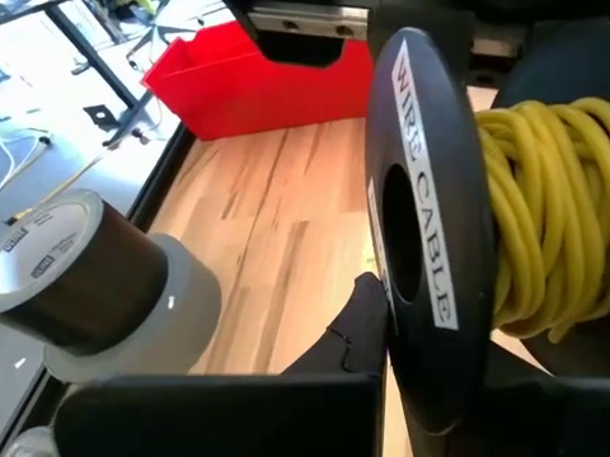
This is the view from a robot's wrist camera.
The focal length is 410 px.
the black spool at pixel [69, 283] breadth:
5 in
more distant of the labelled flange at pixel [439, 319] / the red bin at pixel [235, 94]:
the red bin
